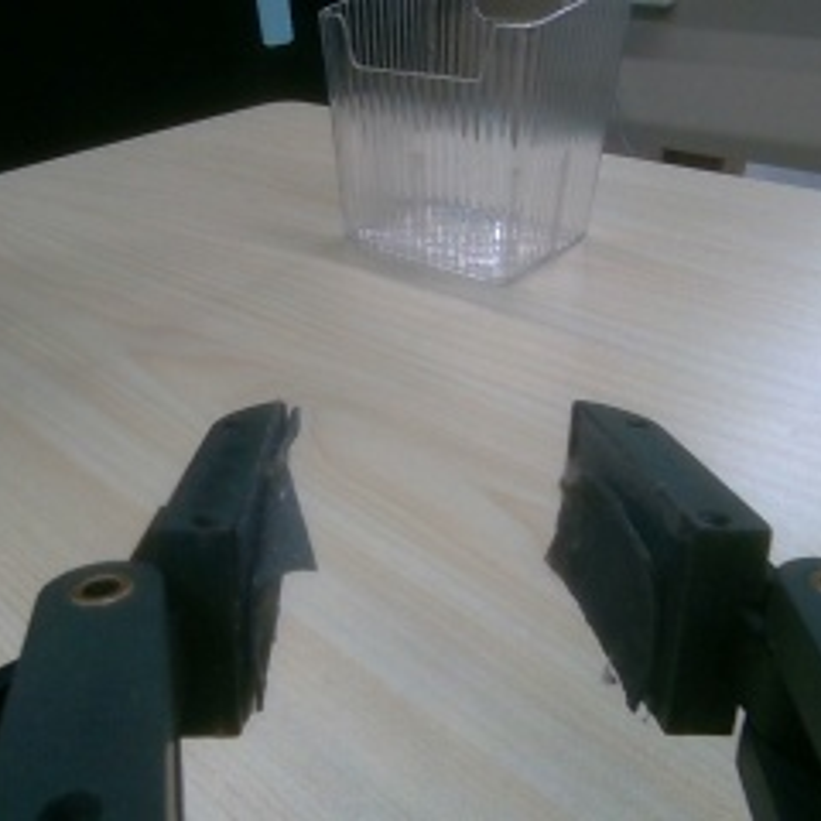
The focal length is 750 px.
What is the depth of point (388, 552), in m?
0.202
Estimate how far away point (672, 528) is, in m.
0.074
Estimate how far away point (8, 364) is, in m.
0.288
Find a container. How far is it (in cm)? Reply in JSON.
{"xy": [501, 206], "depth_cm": 31.1}
